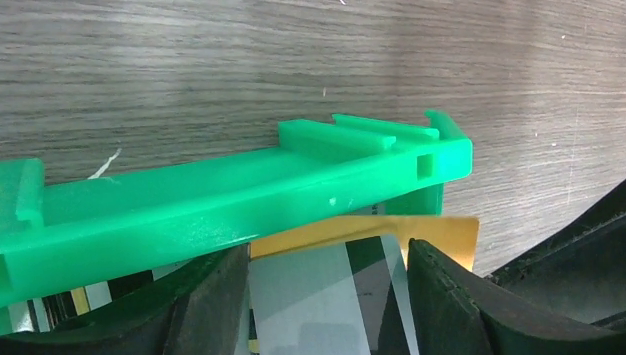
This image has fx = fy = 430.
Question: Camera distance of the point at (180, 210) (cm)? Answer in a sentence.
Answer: The distance between the lens and the point at (180, 210) is 7.9 cm.

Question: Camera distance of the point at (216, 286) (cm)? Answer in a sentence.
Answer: The distance between the lens and the point at (216, 286) is 10.9 cm.

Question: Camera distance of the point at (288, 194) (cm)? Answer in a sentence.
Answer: The distance between the lens and the point at (288, 194) is 8.9 cm.

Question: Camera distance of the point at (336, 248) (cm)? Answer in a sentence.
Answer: The distance between the lens and the point at (336, 248) is 14.8 cm.

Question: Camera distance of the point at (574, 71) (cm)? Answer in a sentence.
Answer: The distance between the lens and the point at (574, 71) is 25.8 cm.

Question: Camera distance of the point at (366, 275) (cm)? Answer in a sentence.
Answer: The distance between the lens and the point at (366, 275) is 14.6 cm.

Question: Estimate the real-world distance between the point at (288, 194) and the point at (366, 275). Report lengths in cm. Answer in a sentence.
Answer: The Euclidean distance from the point at (288, 194) to the point at (366, 275) measures 6.9 cm.

